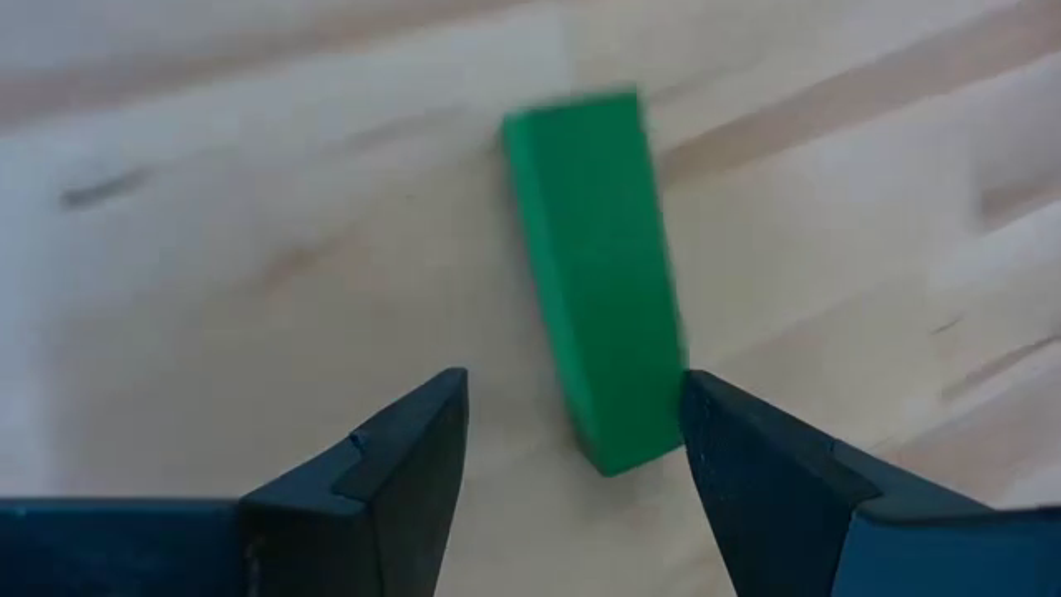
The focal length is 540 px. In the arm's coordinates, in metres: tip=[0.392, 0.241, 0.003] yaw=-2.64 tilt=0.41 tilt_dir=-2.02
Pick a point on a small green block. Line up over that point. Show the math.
Small green block: at (599, 272)
Where the gripper would land: (583, 397)
Offset right in the picture ≈ 0.003 m
Offset up in the picture ≈ 0.026 m
Picture right, in the arm's axes = (cos(yaw), sin(yaw)) = (cos(-2.64), sin(-2.64)) = (-0.877, -0.481)
Picture up, in the arm's axes = (-sin(yaw), cos(yaw)) = (0.481, -0.877)
Move = offset right × picture right + offset up × picture up = 0.003 × (-0.877, -0.481) + 0.026 × (0.481, -0.877) = (0.010, -0.024) m
Goal = tip + move = (0.392, 0.241) + (0.010, -0.024) = (0.402, 0.217) m
Length of the move = √(0.010² + (-0.024)²) = 0.026 m
Already lined up (within 0.02 m)? 0.026 ≥ 0.02, so no
